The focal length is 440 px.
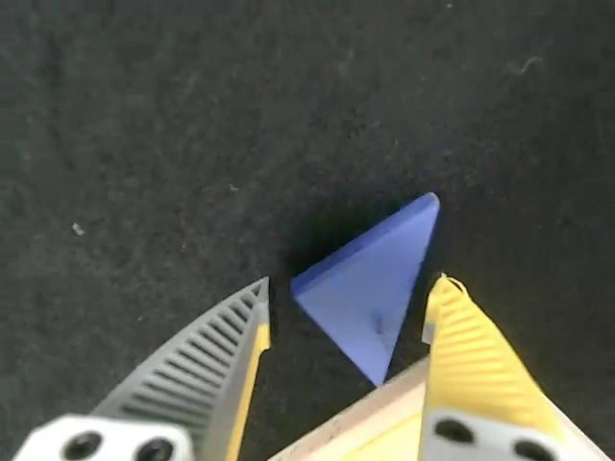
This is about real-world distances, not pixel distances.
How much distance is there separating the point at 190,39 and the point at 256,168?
32 mm

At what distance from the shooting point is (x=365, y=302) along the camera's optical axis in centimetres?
12.3

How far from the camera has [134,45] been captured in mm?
96

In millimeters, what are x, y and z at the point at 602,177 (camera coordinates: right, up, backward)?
(76, 12, -109)

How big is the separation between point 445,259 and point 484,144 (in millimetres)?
33

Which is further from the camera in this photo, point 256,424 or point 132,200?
point 256,424

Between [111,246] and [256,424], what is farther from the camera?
[256,424]

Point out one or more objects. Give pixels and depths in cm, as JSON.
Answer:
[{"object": "small blue wooden triangle", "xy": [370, 288], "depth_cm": 12.1}]

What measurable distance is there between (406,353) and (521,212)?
2.17 inches

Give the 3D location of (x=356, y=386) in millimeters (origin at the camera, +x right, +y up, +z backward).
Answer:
(19, -53, -144)

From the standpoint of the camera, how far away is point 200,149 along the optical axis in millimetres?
107

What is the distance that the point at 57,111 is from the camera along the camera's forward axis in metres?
0.103

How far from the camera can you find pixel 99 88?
100 mm

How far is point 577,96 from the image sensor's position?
0.100 metres

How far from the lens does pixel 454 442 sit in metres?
0.072

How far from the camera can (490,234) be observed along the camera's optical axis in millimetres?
117

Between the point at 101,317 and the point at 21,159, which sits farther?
the point at 101,317

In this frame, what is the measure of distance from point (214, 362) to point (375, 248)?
5.0cm
